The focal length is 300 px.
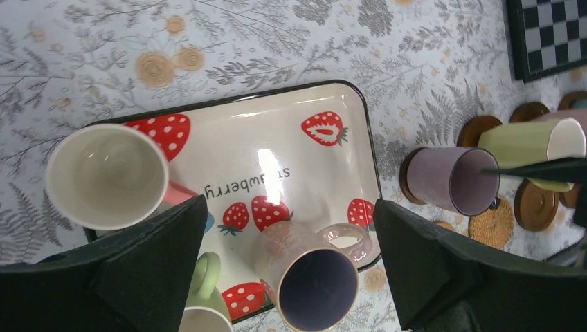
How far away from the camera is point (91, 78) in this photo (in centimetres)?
30.7

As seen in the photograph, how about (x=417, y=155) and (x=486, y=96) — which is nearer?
(x=417, y=155)

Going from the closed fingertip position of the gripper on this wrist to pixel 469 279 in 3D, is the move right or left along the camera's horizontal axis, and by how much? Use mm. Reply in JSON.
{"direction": "right", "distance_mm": 45}

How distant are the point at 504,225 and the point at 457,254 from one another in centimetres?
57.3

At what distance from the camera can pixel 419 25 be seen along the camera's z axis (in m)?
0.445

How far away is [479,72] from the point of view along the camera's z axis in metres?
0.493

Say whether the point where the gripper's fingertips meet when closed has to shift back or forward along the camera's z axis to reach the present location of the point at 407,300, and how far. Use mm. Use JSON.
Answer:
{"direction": "back", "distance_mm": 40}

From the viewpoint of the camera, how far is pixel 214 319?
0.904ft

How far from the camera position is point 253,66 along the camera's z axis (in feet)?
1.194

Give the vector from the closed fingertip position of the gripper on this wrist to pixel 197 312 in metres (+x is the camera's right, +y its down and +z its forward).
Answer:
(-0.092, 0.121, 0.138)

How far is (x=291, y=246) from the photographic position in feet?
0.982

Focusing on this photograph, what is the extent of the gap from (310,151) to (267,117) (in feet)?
0.236

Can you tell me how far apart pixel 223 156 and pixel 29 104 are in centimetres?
19.5

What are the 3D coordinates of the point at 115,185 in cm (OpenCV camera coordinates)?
(-18.8, 1.7, 30.9)

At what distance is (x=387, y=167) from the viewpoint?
0.443 metres

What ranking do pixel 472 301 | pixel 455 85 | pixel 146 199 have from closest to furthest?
1. pixel 472 301
2. pixel 146 199
3. pixel 455 85

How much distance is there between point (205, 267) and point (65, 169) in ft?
0.489

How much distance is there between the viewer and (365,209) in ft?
1.404

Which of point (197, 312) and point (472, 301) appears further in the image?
point (197, 312)

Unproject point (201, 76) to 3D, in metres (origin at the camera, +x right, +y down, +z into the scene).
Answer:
(-0.108, -0.108, 0.345)

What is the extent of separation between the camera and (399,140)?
0.447 meters

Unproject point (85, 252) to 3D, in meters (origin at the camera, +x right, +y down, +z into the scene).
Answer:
(-0.055, 0.022, 0.077)

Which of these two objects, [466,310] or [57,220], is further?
[57,220]

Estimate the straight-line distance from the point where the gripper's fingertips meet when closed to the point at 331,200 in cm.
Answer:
26.8

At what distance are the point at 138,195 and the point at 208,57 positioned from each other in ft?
0.567

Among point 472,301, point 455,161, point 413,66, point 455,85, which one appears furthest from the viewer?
point 455,85

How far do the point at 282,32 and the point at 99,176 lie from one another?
26.7 cm
